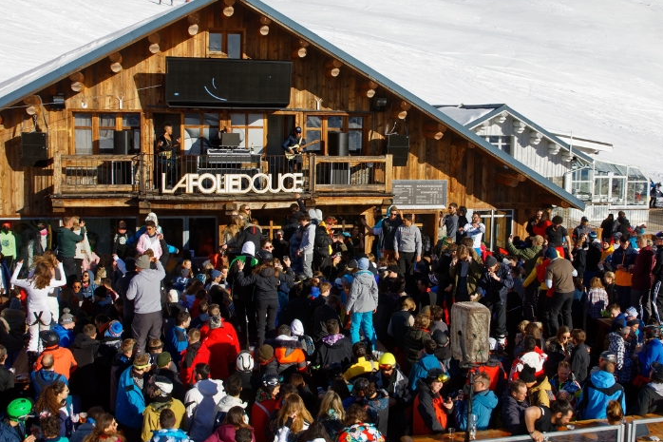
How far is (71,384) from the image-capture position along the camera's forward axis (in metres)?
9.84

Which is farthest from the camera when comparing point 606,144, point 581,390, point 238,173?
point 606,144

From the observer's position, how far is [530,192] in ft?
65.2

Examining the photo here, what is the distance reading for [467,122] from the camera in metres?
23.6

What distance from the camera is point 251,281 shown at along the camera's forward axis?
12307 mm

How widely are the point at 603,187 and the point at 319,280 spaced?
17.7 meters

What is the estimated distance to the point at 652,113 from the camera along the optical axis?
43737 mm

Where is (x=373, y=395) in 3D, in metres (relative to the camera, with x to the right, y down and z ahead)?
(0.43, 1.75, 8.37)

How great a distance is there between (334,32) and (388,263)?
35283mm

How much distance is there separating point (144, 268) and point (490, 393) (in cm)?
484

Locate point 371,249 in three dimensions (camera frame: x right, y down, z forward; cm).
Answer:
(90, 63, 1843)

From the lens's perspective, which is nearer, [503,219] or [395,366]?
[395,366]

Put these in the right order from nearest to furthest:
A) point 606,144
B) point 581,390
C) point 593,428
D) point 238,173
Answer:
point 593,428 → point 581,390 → point 238,173 → point 606,144

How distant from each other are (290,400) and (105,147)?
11337 mm

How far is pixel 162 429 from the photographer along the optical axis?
24.2ft

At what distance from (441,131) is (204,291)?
882 centimetres

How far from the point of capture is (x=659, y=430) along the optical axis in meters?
7.68

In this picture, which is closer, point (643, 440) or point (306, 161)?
point (643, 440)

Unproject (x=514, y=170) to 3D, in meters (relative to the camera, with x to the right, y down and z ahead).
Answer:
(4.23, -1.17, 18.96)

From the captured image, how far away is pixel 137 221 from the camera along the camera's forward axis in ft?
58.8

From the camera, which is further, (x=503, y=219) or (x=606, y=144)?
(x=606, y=144)

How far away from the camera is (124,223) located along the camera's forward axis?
641 inches

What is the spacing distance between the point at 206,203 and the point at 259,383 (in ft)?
28.0
